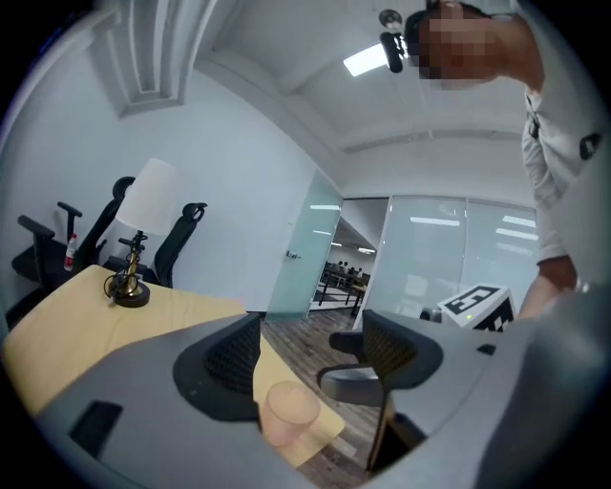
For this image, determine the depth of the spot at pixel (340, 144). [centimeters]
246.0 centimeters
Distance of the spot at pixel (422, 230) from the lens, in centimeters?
157.3 centimeters
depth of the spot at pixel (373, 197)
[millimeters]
2191 millimeters
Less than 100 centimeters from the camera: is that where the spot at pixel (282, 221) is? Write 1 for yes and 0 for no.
0
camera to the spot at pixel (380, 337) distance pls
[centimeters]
6.6 centimeters
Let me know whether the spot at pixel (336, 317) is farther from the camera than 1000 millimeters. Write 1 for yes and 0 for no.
1
